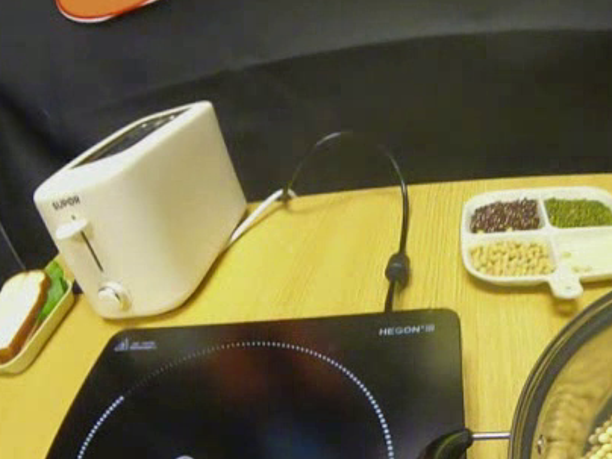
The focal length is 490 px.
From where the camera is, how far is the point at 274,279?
1.455 feet

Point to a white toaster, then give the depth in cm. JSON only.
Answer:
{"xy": [143, 206], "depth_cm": 40.1}

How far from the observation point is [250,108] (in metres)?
0.627

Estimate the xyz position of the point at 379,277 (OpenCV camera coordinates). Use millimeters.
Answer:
(61, 46, 399)

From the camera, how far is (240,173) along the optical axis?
672mm

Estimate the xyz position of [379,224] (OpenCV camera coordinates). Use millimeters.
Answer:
(73, -5, 482)

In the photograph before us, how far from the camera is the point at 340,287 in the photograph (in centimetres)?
40.3

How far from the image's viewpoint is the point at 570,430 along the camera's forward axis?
0.178 m

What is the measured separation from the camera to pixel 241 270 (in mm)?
477

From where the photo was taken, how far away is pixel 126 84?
644 mm

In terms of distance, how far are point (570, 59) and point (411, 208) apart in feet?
0.966

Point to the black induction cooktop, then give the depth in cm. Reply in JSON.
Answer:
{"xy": [253, 426], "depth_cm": 23.2}

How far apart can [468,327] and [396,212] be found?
212mm

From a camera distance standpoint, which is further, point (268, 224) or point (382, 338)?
point (268, 224)

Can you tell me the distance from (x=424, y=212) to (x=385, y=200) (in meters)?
0.061

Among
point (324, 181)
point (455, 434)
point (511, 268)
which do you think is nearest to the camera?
point (455, 434)

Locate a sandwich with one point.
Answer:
(14,317)

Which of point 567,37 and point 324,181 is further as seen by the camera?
point 324,181

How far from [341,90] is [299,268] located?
27.9cm

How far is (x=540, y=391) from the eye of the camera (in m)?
0.173
